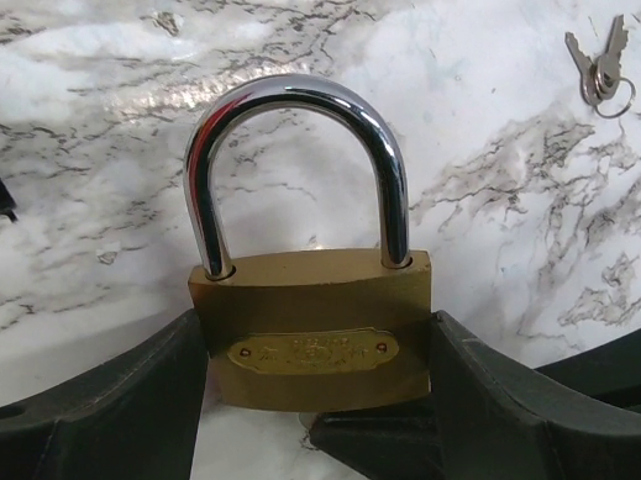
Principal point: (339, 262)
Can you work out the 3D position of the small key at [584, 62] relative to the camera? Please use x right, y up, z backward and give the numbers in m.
(0.119, 0.098, -0.233)
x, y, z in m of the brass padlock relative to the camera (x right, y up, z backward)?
(-0.008, -0.019, -0.135)
